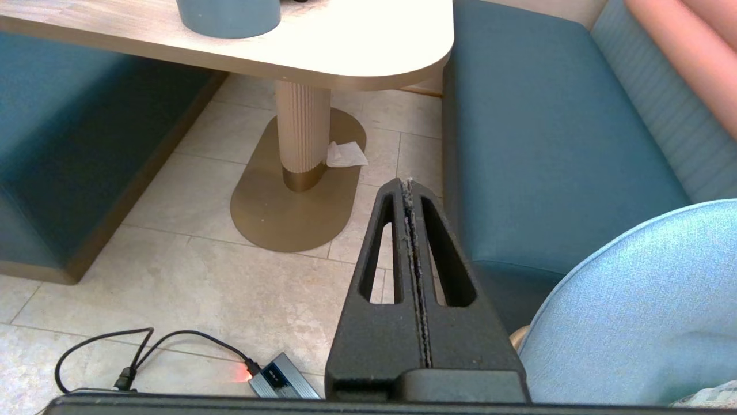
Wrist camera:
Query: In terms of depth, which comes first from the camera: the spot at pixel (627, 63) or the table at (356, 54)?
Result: The table at (356, 54).
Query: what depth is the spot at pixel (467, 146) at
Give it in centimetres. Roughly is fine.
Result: 84 cm.
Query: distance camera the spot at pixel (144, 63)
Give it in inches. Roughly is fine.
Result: 40 in.
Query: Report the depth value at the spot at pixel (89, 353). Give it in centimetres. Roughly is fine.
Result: 85 cm.
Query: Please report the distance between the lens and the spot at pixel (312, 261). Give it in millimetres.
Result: 1072 mm.
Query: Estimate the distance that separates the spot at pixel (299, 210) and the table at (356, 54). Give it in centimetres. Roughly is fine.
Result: 78 cm.
